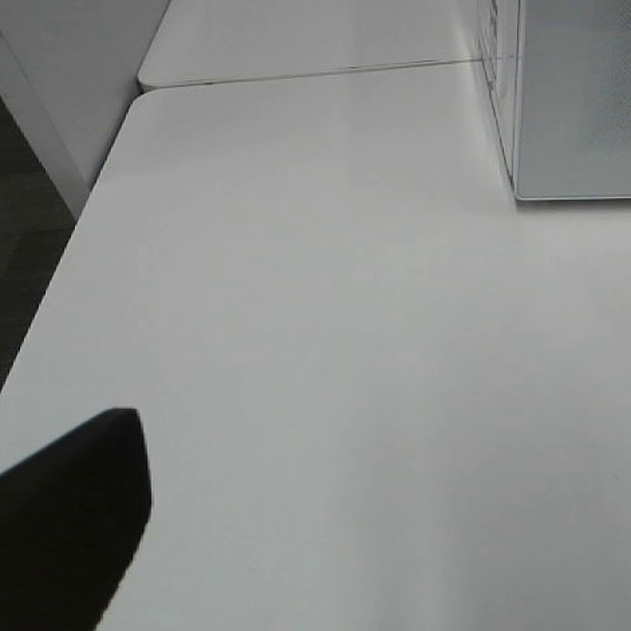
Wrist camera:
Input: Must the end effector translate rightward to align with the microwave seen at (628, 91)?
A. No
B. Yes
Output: B
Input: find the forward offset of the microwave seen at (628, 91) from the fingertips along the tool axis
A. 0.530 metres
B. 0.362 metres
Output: B
